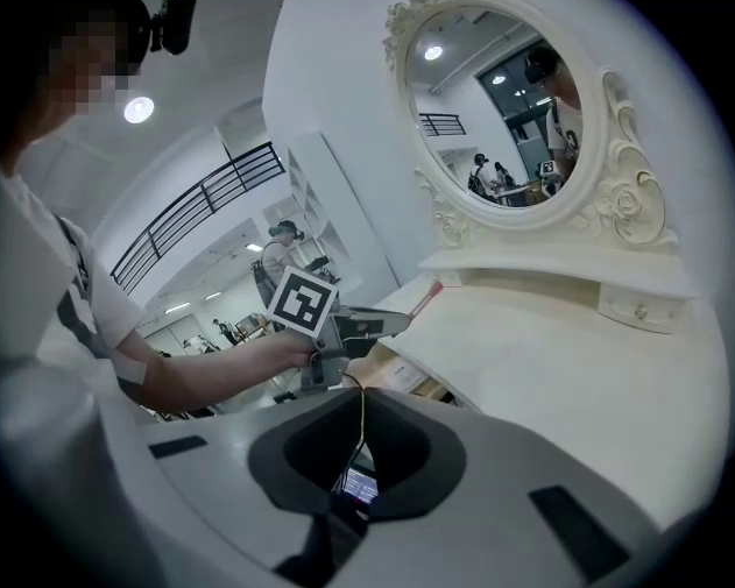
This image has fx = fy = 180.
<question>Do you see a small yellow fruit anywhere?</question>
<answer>no</answer>
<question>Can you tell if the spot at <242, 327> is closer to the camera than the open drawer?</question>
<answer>no</answer>
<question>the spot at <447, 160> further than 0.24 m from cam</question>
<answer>yes</answer>
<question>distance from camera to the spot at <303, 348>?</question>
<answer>around 0.220 m</answer>
